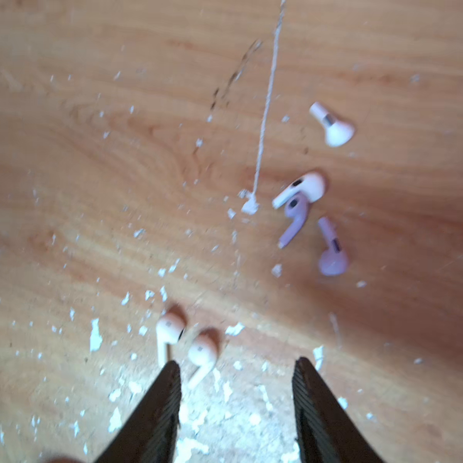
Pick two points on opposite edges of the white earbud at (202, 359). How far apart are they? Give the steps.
True span ~ 2.8 cm
Opposite edges: (202, 379), (203, 334)
Span in pixels = sqrt((203 - 202)**2 + (379 - 334)**2) = 45 px
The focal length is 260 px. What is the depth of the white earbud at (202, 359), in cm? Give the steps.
Distance from the camera = focal length * true span / span in pixels = 260 * 2.8 / 45 = 16.2 cm
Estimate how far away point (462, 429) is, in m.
0.137
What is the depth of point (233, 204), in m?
0.179
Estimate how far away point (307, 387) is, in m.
0.077
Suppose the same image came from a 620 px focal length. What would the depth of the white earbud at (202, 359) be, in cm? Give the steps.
Distance from the camera = focal length * true span / span in pixels = 620 * 2.8 / 45 = 38.6 cm
